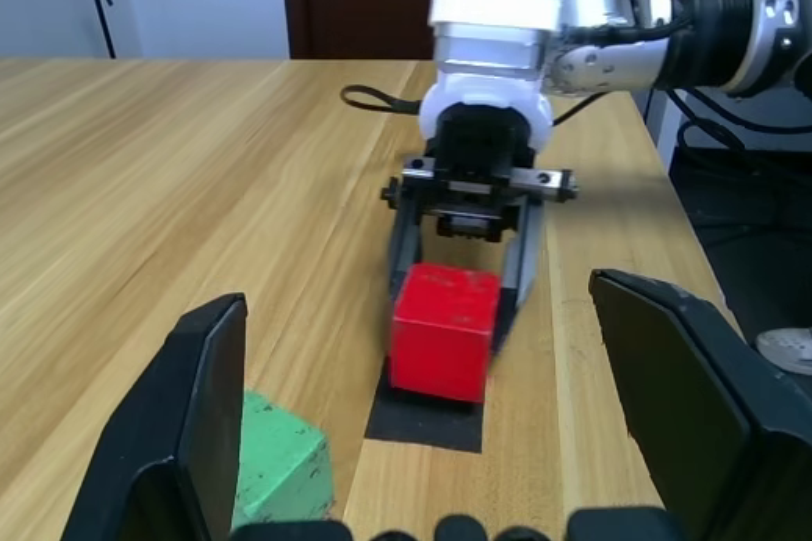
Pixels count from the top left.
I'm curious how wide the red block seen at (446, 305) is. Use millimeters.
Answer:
39mm.
